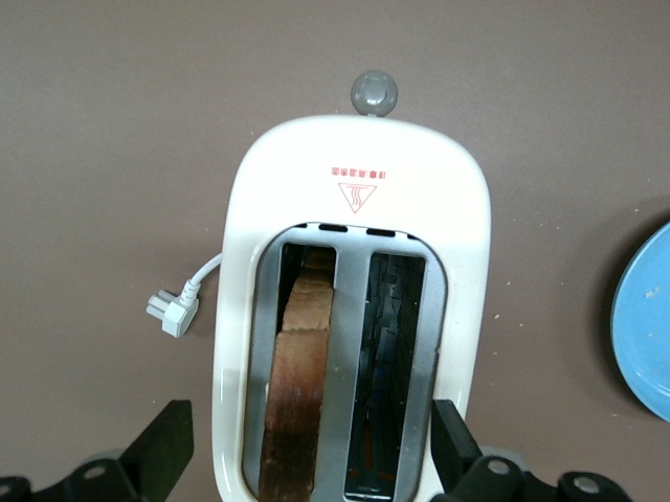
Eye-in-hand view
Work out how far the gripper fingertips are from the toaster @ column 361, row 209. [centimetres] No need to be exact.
9 centimetres
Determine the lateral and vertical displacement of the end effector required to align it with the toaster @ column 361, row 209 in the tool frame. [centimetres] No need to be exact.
2 centimetres right; 8 centimetres up
